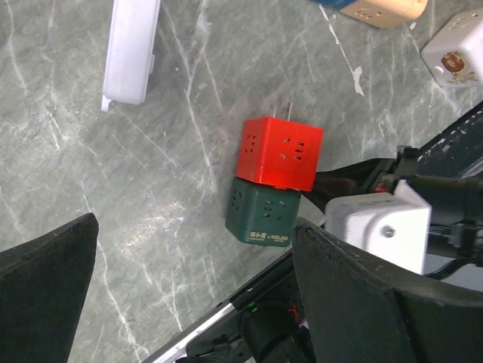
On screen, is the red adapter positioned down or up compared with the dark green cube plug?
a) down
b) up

b) up

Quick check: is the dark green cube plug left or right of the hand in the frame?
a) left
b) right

b) right

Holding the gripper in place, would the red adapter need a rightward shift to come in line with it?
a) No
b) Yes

a) No

